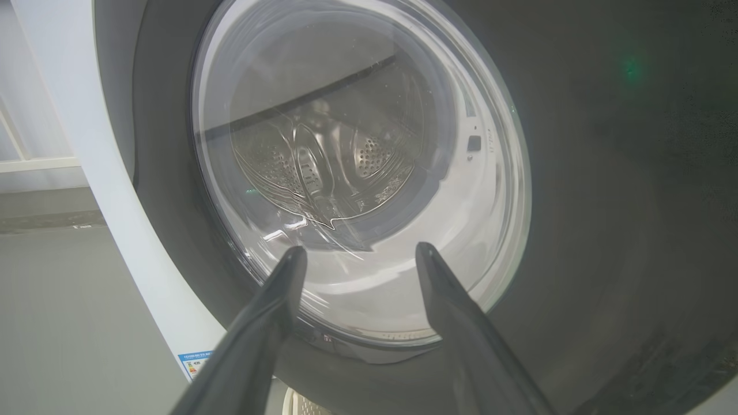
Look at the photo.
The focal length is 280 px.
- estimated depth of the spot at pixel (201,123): 295 millimetres
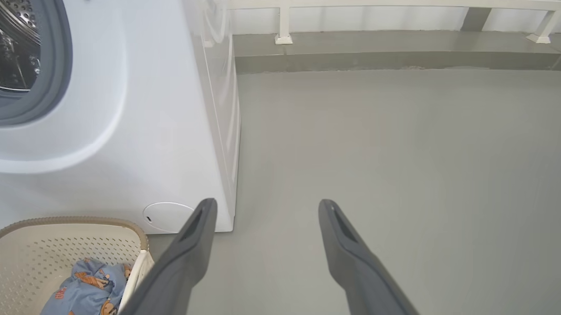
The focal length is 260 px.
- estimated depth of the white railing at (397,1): 936 millimetres
